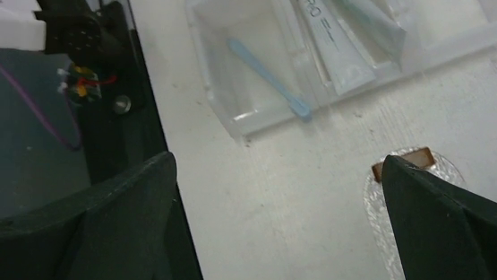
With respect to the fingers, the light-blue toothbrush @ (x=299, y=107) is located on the right.
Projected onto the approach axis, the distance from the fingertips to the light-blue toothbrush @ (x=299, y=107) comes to 0.199 m.
